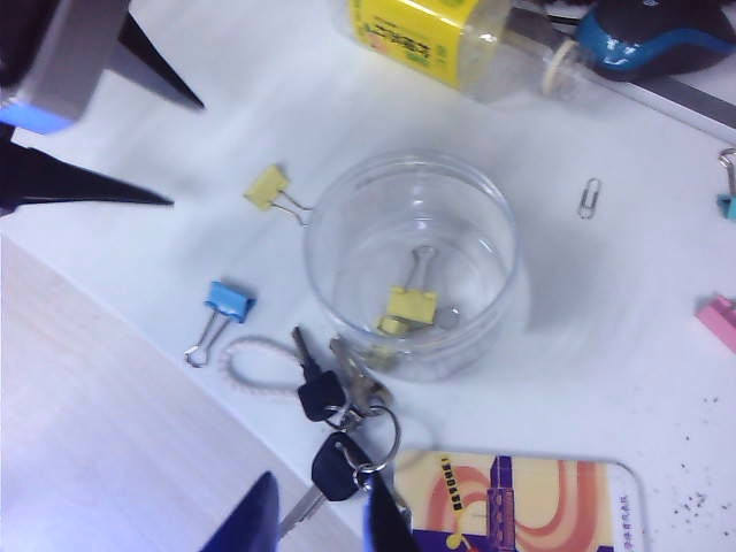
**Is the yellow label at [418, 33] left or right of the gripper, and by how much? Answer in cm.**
Right 2.9 cm

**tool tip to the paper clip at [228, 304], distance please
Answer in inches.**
8.5 in

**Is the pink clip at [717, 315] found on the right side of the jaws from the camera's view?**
Yes

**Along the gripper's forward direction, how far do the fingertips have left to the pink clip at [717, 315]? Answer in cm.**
15.0 cm

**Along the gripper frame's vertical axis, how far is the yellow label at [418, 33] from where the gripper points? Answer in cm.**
Up 4.0 cm

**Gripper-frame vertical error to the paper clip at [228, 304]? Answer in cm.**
Down 8.9 cm

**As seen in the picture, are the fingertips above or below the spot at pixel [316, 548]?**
Above

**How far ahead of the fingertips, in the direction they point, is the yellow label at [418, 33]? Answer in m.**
0.286 m

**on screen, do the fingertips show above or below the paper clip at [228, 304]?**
Below

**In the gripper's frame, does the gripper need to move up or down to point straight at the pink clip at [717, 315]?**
Down

